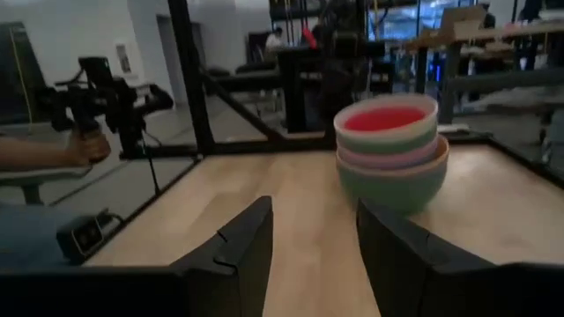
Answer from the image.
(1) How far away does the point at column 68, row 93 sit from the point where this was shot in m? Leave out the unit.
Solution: 0.66
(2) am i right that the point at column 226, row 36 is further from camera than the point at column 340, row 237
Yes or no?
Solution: Yes
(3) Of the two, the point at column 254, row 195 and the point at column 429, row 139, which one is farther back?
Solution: point at column 254, row 195
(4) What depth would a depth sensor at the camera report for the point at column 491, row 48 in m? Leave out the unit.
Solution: 3.40
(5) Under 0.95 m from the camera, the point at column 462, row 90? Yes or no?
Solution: No
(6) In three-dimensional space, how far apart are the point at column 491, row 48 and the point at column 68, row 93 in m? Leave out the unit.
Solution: 4.22
